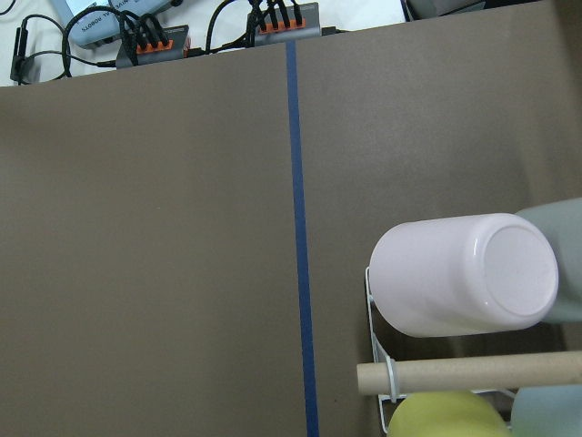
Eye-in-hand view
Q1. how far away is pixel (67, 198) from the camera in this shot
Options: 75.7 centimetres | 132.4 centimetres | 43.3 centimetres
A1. 43.3 centimetres

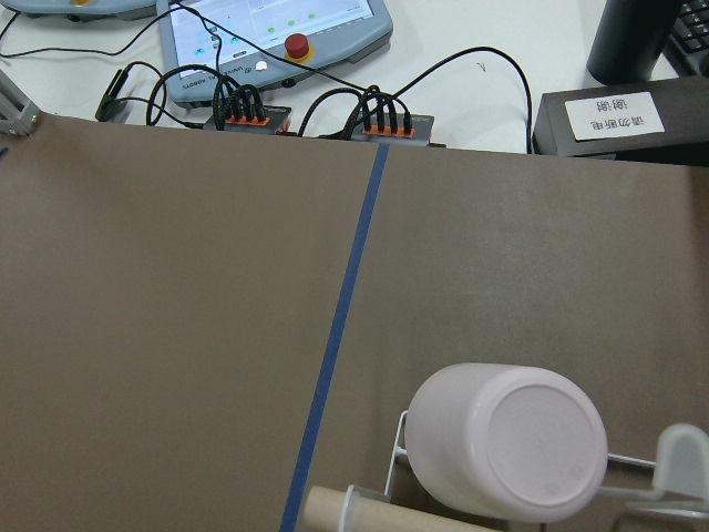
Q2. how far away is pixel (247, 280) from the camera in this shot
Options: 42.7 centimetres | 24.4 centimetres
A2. 42.7 centimetres

